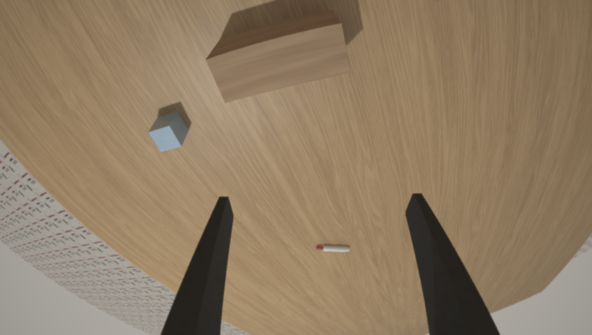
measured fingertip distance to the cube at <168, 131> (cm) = 18.5
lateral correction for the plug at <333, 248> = right
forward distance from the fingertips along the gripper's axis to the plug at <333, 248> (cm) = 14.7
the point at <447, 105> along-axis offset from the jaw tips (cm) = 15.4
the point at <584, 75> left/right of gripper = right
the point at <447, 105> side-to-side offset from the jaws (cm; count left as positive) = -14.2
